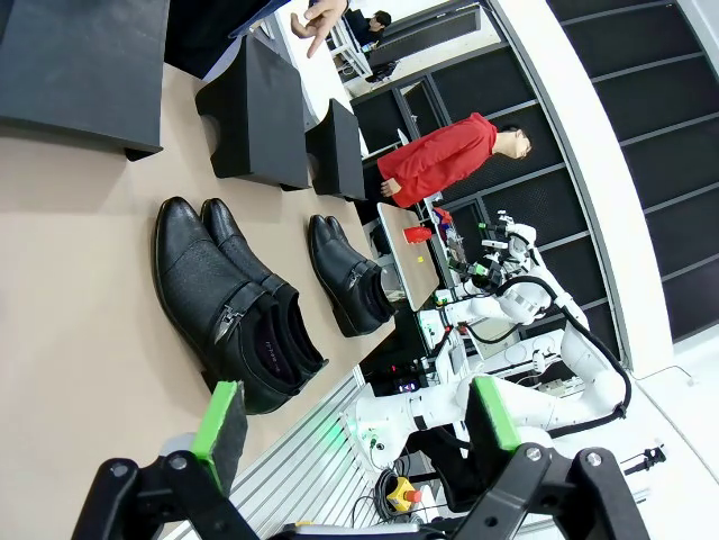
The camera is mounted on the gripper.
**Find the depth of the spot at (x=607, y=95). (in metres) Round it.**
3.59

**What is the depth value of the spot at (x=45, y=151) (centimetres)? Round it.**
31

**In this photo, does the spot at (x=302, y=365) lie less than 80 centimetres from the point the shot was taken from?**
Yes

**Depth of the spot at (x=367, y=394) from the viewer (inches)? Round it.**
46

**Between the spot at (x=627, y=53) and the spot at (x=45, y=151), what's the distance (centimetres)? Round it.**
514

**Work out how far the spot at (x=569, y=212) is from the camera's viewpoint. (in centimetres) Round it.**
427

